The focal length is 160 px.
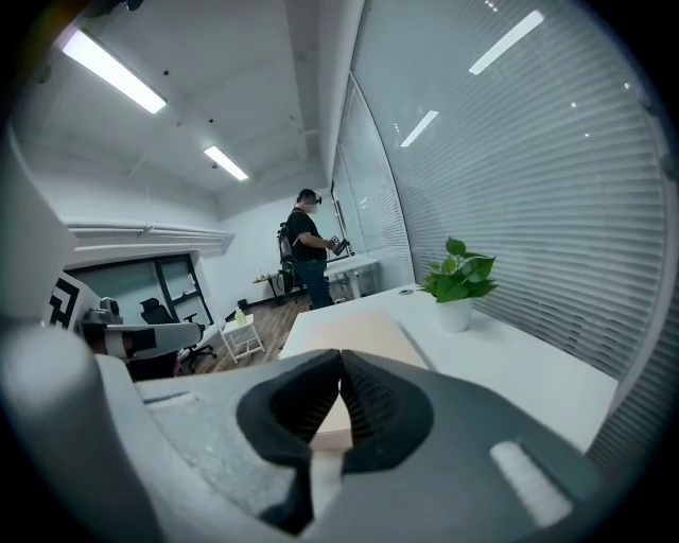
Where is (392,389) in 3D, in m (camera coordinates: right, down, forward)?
(0.026, 0.059, 0.068)

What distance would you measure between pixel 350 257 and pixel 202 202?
4.013 metres

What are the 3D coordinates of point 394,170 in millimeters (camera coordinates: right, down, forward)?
(330, -630, 869)

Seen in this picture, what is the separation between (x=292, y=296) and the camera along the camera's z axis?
4.152 metres

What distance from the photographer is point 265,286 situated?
4.166 m

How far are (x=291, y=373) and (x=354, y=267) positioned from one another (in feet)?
5.319

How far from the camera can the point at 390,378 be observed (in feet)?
0.239

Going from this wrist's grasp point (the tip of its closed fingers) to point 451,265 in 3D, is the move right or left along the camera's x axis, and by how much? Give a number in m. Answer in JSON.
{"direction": "right", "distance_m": 0.291}

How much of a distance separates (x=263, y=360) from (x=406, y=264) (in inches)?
73.47

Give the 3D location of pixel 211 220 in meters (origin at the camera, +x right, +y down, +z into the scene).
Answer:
(-3.442, -1.379, 3.483)

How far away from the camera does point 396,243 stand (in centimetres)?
116.0

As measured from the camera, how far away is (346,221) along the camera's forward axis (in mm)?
2937

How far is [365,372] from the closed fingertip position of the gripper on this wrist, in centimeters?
3.4

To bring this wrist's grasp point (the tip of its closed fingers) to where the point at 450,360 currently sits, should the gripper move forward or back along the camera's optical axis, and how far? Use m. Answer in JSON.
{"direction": "forward", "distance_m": 0.161}

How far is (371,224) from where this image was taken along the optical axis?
160.4 centimetres

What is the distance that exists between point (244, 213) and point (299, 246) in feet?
11.208

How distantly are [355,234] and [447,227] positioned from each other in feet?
6.233

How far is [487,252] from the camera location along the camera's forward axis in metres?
0.444

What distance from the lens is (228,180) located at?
10.978ft

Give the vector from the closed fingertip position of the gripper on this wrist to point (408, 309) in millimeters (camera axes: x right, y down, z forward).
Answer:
(246, 79, 425)

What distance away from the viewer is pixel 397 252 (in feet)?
3.910

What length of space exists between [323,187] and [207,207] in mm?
3142

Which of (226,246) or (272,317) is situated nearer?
(272,317)

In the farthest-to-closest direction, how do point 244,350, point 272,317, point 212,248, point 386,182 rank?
point 212,248, point 272,317, point 244,350, point 386,182

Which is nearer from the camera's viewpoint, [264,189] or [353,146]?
[353,146]

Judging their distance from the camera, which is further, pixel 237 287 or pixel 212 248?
pixel 237 287

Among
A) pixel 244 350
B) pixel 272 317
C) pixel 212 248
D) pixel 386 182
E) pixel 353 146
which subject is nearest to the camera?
pixel 386 182
